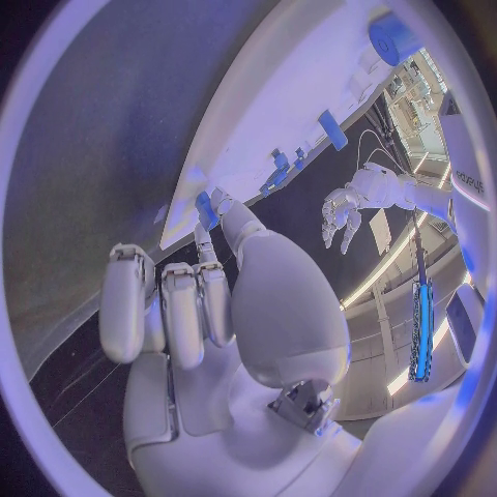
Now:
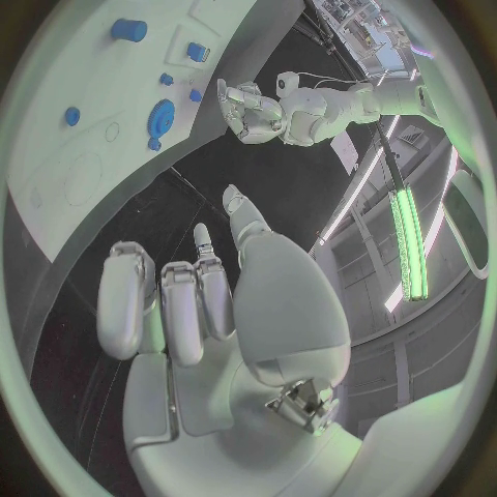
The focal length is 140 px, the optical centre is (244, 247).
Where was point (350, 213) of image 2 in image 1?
[371, 289]
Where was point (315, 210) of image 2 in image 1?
[343, 280]
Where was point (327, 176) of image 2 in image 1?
[361, 251]
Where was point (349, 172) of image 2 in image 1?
[380, 252]
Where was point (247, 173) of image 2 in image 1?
[294, 227]
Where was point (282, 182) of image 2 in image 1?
[321, 245]
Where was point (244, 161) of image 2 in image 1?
[294, 214]
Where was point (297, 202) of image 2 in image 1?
[330, 267]
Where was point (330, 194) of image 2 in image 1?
[360, 268]
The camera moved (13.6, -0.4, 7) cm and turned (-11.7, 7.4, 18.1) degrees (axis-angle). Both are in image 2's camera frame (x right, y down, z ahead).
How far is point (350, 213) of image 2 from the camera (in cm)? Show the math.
Same point in image 1: (371, 289)
Lens distortion: too large to triangulate
Depth by eye ≈ 242.6 cm
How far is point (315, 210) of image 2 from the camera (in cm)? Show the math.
Same point in image 1: (343, 280)
Lens distortion: too large to triangulate
Depth by eye ≈ 110.1 cm
